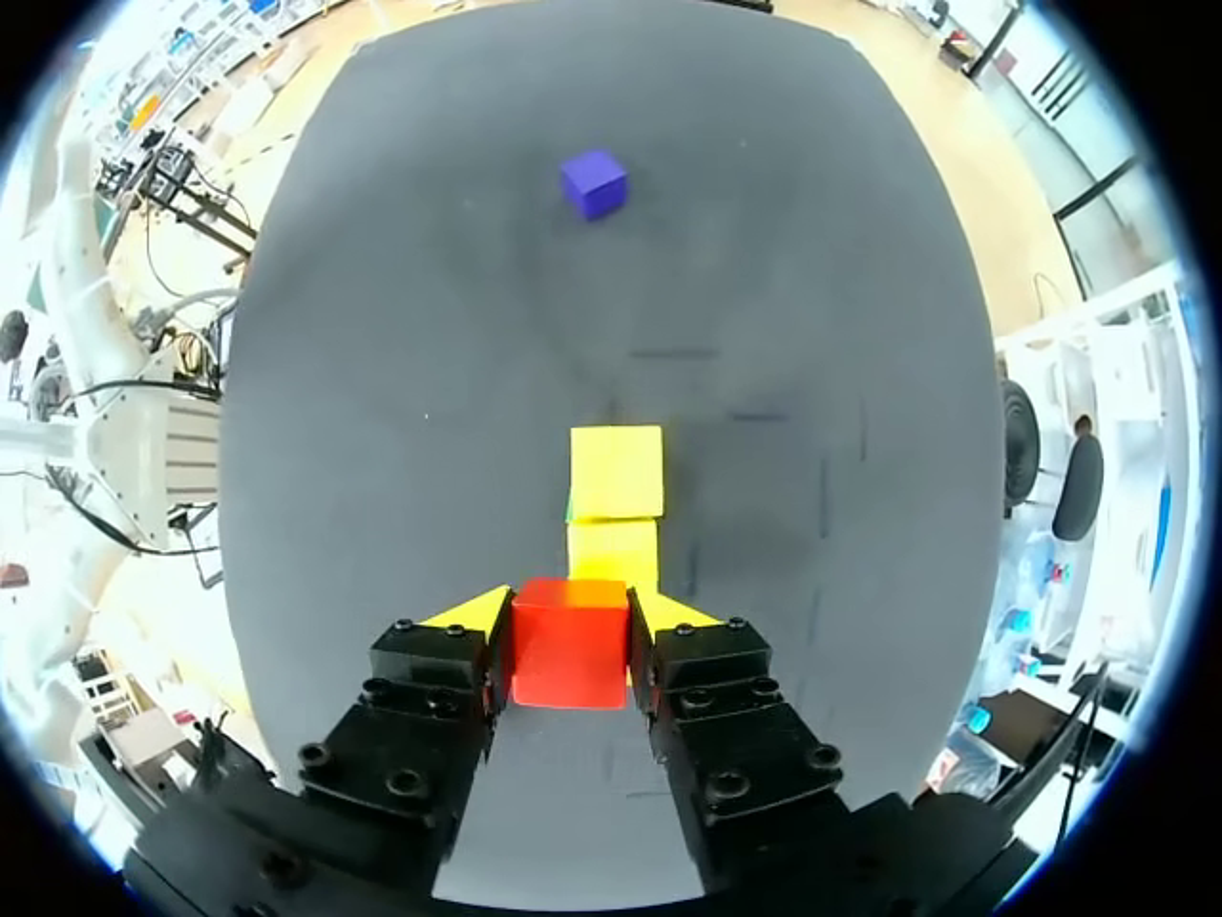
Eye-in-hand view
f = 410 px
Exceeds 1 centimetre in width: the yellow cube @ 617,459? Yes
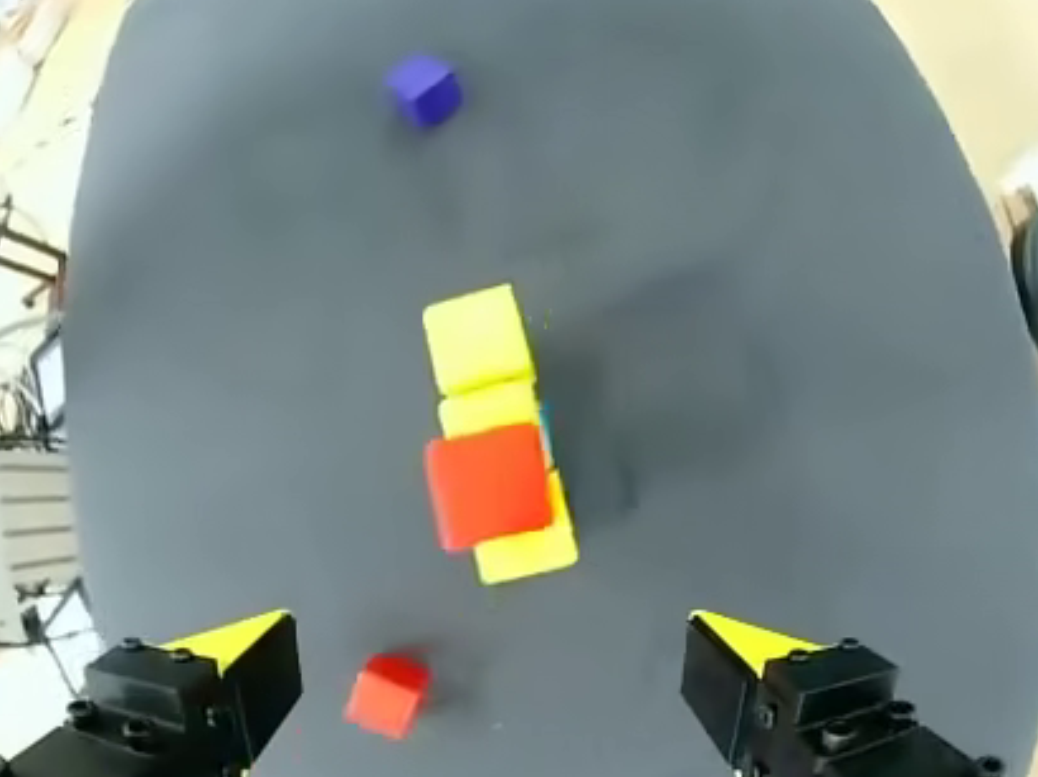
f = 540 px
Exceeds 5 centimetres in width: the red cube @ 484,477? No
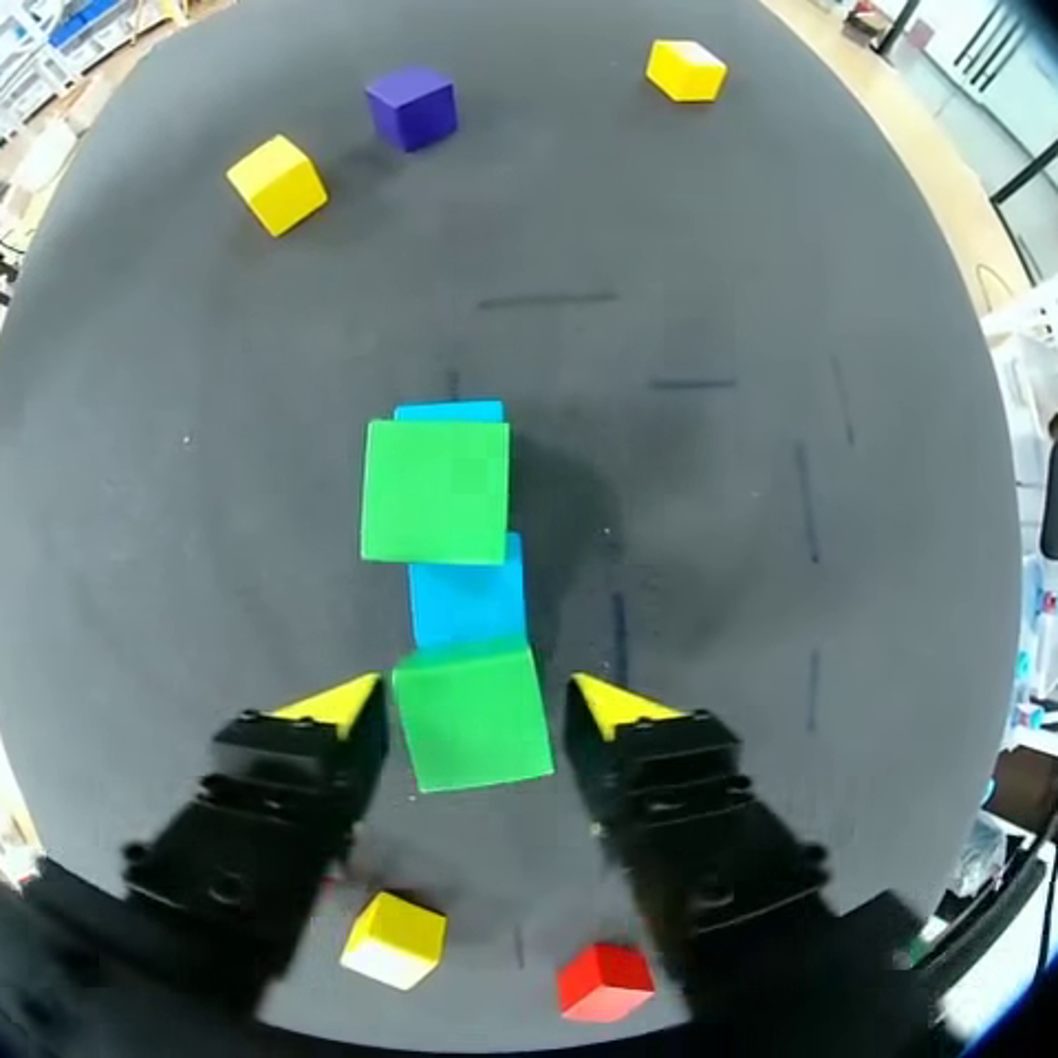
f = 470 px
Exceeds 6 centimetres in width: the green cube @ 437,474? No
